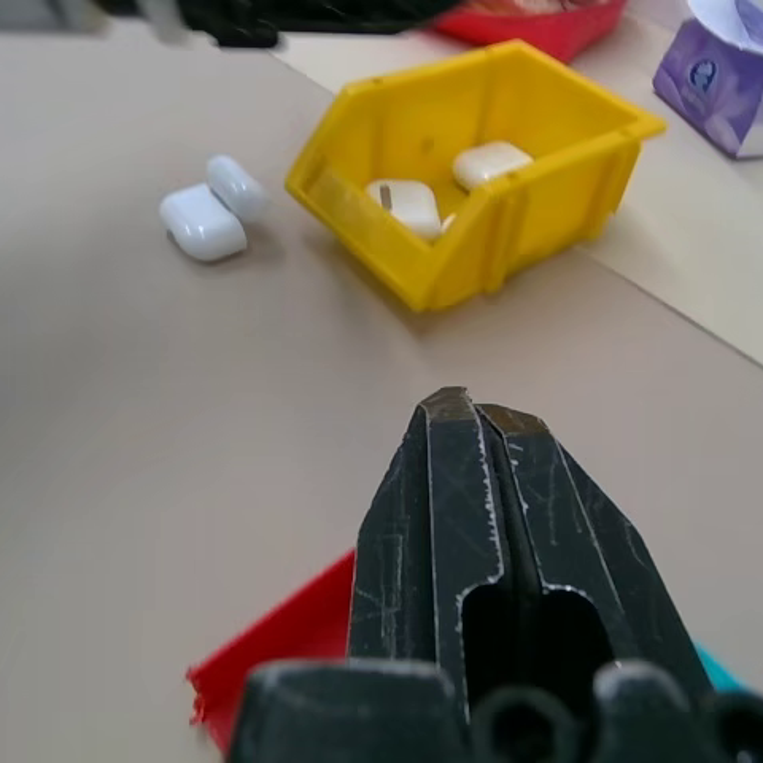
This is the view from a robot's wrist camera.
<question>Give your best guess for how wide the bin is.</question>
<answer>6.2 in.</answer>
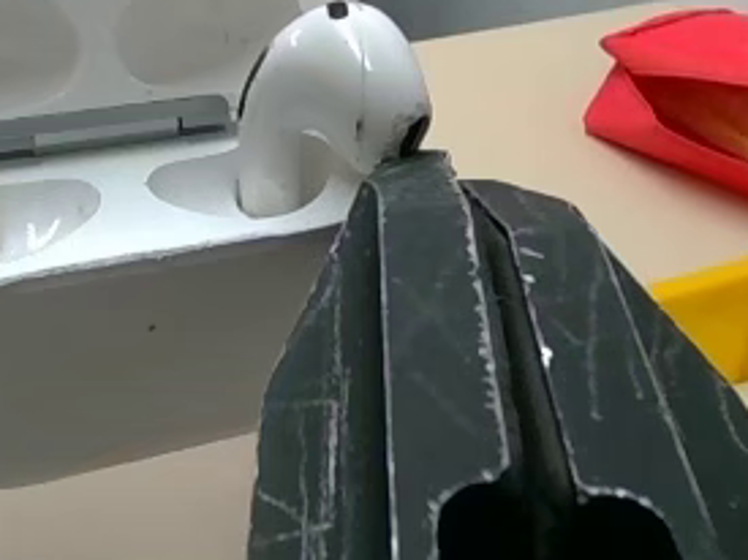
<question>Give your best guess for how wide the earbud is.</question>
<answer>0.6 in.</answer>
